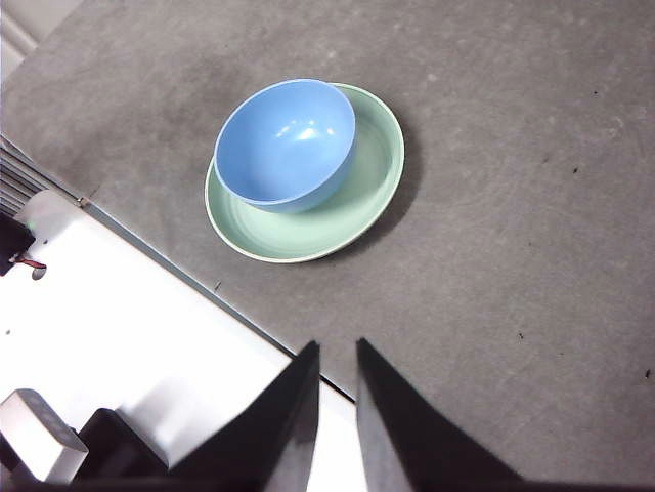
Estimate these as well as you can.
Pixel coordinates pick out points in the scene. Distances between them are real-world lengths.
Say how far point (225, 284) is from point (207, 382). 8.9 cm
Say how far point (334, 336) is from point (147, 242). 23.0 cm
Say how far point (568, 186) is from point (141, 177). 43.2 cm
Okay, point (334, 336) versus point (141, 177): which one's closer to the camera? Point (334, 336)
